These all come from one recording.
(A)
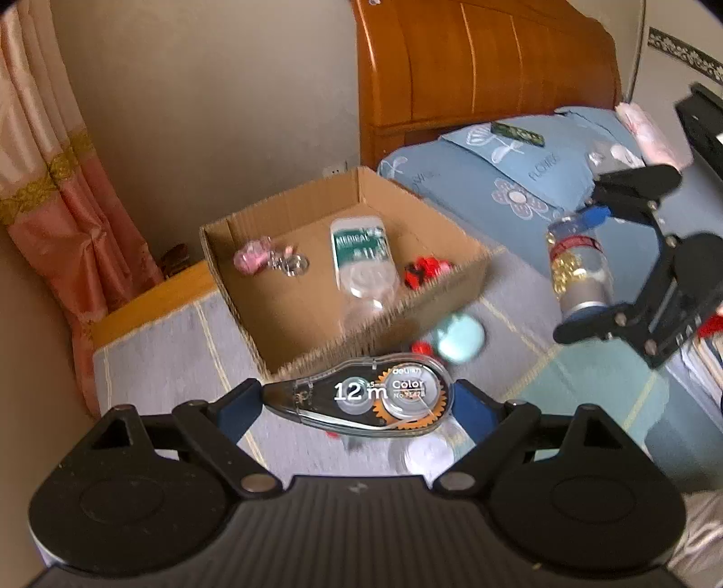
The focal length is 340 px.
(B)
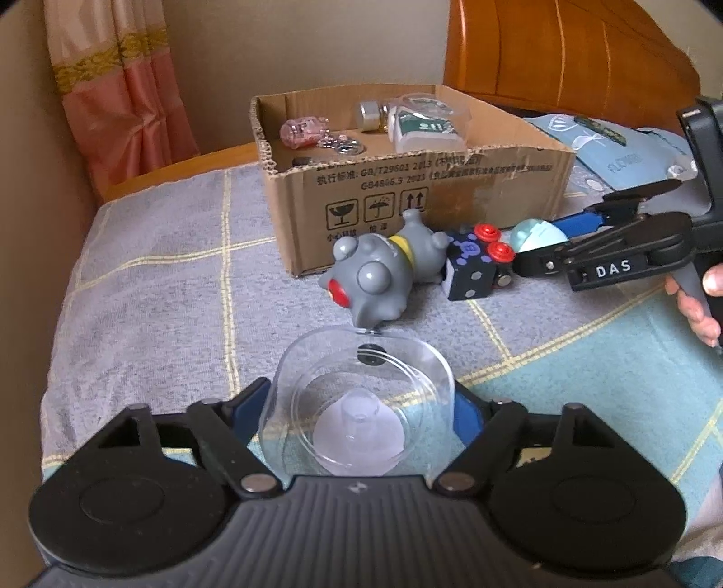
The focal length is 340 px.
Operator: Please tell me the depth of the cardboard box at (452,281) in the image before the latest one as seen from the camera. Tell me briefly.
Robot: Roughly 314 mm.
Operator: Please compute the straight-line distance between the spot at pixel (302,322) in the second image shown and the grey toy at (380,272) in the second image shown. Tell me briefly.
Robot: Around 57 mm.
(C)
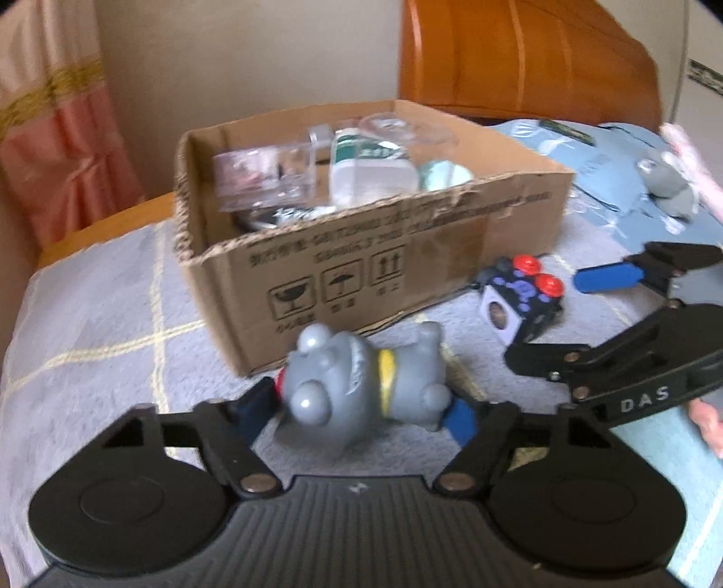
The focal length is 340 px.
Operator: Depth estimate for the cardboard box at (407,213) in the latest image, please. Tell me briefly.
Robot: Depth: 143 mm.
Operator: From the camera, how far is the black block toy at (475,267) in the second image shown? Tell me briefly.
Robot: Around 194 mm.
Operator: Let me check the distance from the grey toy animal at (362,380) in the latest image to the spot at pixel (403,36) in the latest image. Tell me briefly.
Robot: Somewhere around 866 mm.
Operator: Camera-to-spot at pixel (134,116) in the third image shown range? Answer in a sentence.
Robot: The spot at pixel (134,116) in the third image shown sits about 591 mm away.
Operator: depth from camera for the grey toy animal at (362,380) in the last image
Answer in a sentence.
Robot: Its depth is about 119 mm.
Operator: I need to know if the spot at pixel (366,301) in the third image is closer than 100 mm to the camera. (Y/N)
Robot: N.
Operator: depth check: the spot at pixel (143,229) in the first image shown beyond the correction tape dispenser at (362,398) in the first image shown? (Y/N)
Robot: Y.
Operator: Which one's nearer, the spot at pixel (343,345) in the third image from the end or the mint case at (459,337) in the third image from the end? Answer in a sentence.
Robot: Pretty sure it's the spot at pixel (343,345) in the third image from the end.
